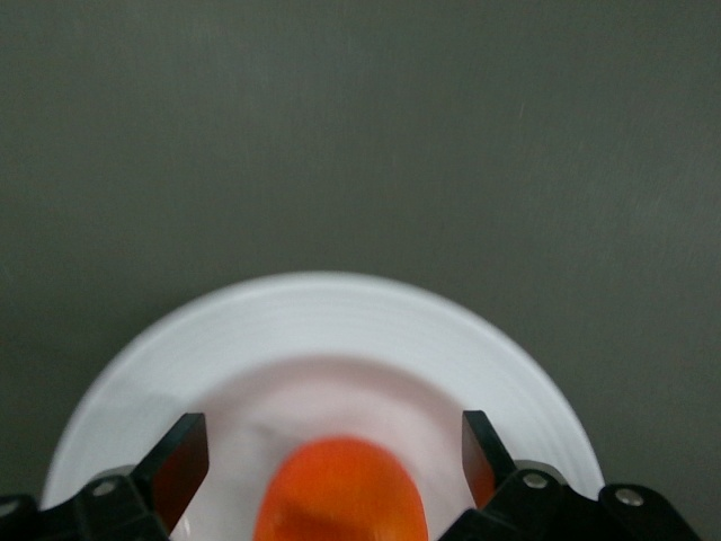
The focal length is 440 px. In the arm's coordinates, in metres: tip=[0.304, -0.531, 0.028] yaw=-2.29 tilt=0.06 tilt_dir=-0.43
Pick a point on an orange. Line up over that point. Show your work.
Orange: at (341, 489)
Going straight down, the gripper lands at: (340, 418)
Offset right in the image ≈ 0.003 m
Offset up in the image ≈ -0.014 m
Image right, in the arm's axes = (cos(yaw), sin(yaw)) = (cos(-2.29), sin(-2.29)) = (-0.659, -0.752)
Image up, in the arm's axes = (-sin(yaw), cos(yaw)) = (0.752, -0.659)
Move = offset right · image right + offset up · image up = 0.003 · (-0.659, -0.752) + (-0.014) · (0.752, -0.659) = (-0.013, 0.007) m
New position = tip + move = (0.304, -0.531) + (-0.013, 0.007) = (0.291, -0.524) m
Length of the move = √((-0.013)² + 0.007²) = 0.015 m
Lined up already (within 0.02 m)? 0.015 < 0.02, so yes
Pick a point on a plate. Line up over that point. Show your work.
Plate: at (288, 360)
Going straight down, the gripper lands at: (340, 418)
Offset right in the image ≈ -0.019 m
Offset up in the image ≈ 0.028 m
Image right, in the arm's axes = (cos(yaw), sin(yaw)) = (cos(-2.29), sin(-2.29)) = (-0.659, -0.752)
Image up, in the arm's axes = (-sin(yaw), cos(yaw)) = (0.752, -0.659)
Move = offset right · image right + offset up · image up = -0.019 · (-0.659, -0.752) + 0.028 · (0.752, -0.659) = (0.034, -0.004) m
New position = tip + move = (0.304, -0.531) + (0.034, -0.004) = (0.338, -0.535) m
Length of the move = √(0.034² + (-0.004)²) = 0.034 m
Lined up already (within 0.02 m)? 0.034 ≥ 0.02, so no
